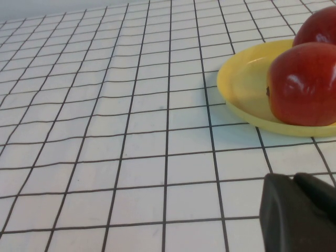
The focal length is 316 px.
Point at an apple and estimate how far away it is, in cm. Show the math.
Location: (304, 84)
Endpoints: (301, 43), (301, 125)
Span in the image = 125 - 43 = 82 px
Real span ≈ 7.4 cm
Depth = focal length · real span / span in the image = 316 · 7.4 / 82 = 28.5 cm
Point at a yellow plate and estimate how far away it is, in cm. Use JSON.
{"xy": [239, 84], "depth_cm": 39.6}
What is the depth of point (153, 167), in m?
0.311
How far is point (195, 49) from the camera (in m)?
0.499
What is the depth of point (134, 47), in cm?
53.9
